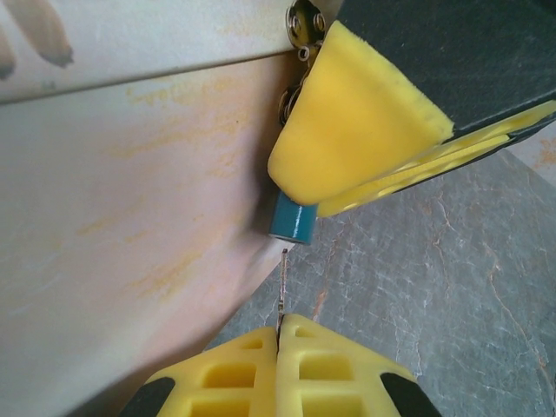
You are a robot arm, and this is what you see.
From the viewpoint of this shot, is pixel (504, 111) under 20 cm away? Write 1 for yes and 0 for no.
1
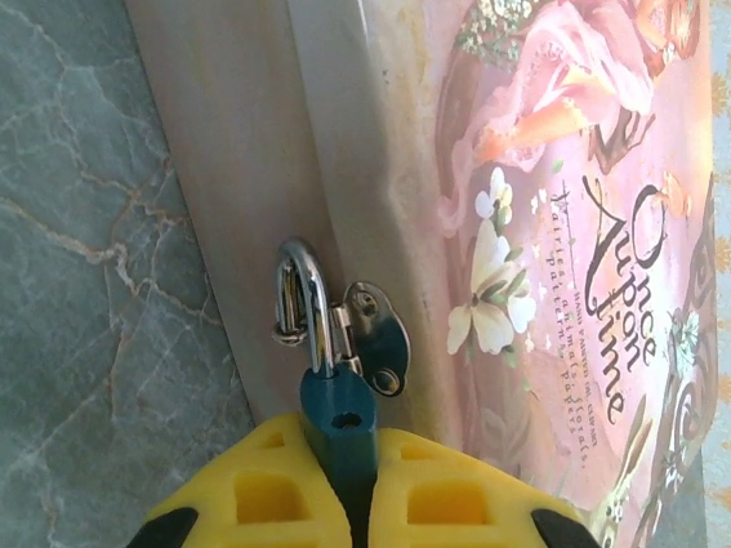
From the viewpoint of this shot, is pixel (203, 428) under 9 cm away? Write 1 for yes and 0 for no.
0
